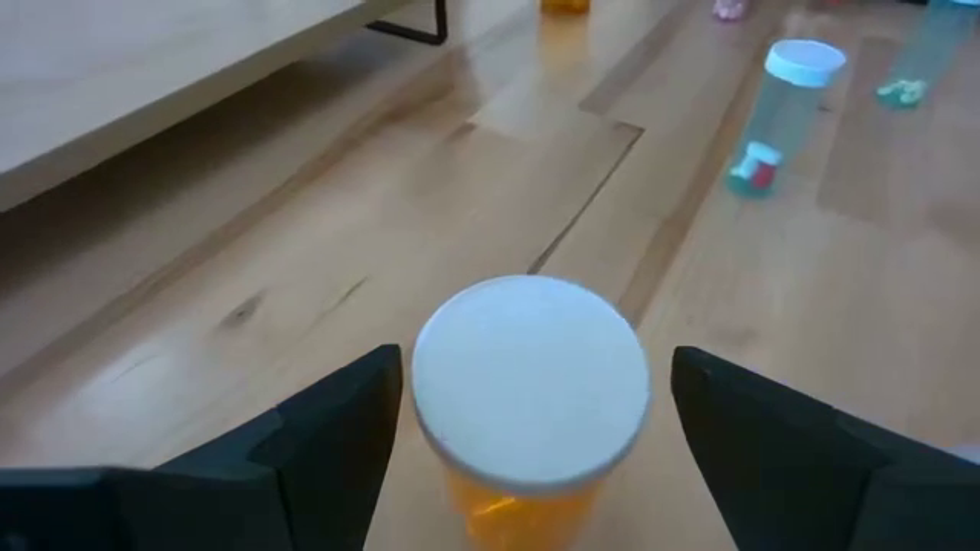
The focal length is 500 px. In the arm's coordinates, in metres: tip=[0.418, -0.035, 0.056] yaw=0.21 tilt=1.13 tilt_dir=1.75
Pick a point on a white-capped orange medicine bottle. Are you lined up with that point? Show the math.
White-capped orange medicine bottle: at (533, 401)
Spot straight below the gripper: (517, 468)
Error right in the picture ≈ -0.004 m
Error up in the picture ≈ -0.019 m (measured parallel to the ground, though from here the point appears above the landing spot)
Picture right, in the arm's axes = (cos(yaw), sin(yaw)) = (cos(0.21), sin(0.21)) = (0.978, 0.208)
Picture up, in the arm's axes = (-sin(yaw), cos(yaw)) = (-0.208, 0.978)
Move = error right * picture right + error up * picture up = -0.004 * (0.978, 0.208) + (-0.019) * (-0.208, 0.978) = (0.000, -0.019) m
New position = tip + move = (0.418, -0.035) + (0.000, -0.019) = (0.418, -0.054) m
Length of the move = sqrt(0.000^2 + (-0.019)^2) = 0.019 m
Lined up (within 0.02 m)? 0.019 < 0.02, so yes
